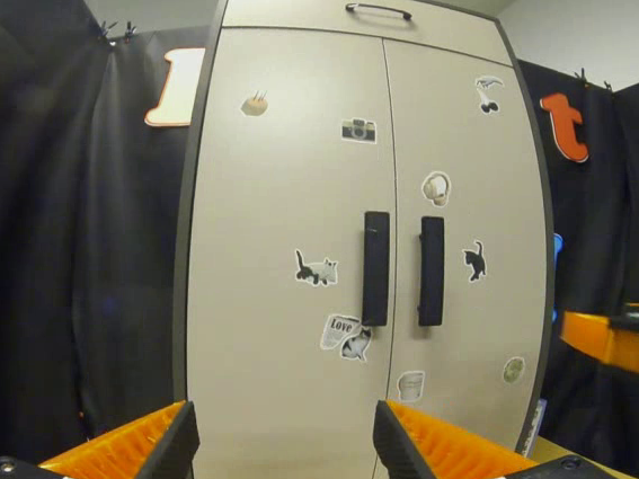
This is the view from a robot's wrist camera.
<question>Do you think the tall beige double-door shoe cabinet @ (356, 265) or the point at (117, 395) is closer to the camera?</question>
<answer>the tall beige double-door shoe cabinet @ (356, 265)</answer>
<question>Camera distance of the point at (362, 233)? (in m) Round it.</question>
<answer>0.42 m</answer>
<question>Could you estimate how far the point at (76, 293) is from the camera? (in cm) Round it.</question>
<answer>75 cm</answer>
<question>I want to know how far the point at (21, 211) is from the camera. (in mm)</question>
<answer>566 mm</answer>
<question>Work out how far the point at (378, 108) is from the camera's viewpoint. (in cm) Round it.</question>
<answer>45 cm</answer>
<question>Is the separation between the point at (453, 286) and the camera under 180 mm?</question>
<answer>no</answer>
